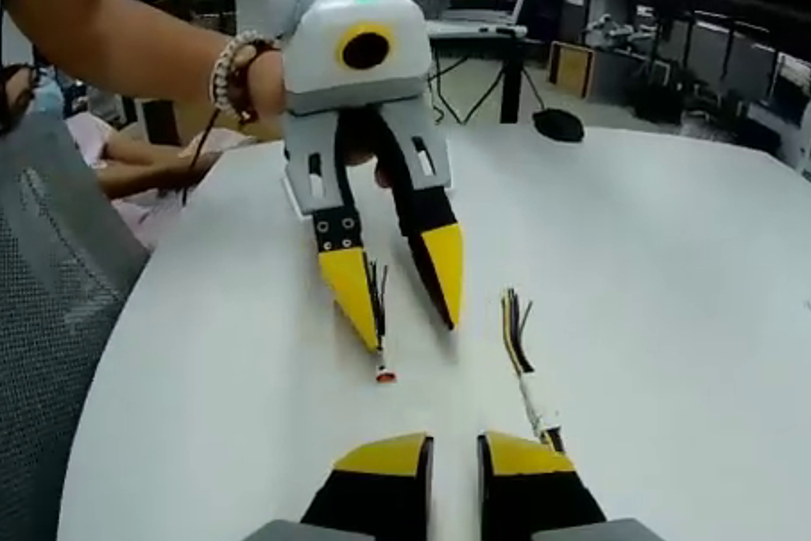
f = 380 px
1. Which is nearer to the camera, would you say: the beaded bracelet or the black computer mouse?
Between the beaded bracelet and the black computer mouse, the lens is nearest to the beaded bracelet.
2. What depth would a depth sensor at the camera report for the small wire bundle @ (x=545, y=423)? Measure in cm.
In this image, the depth of the small wire bundle @ (x=545, y=423) is roughly 16.0 centimetres.
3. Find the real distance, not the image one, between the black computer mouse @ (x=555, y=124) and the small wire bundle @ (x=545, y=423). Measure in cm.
A straight line from the black computer mouse @ (x=555, y=124) to the small wire bundle @ (x=545, y=423) would be 46.0 centimetres long.
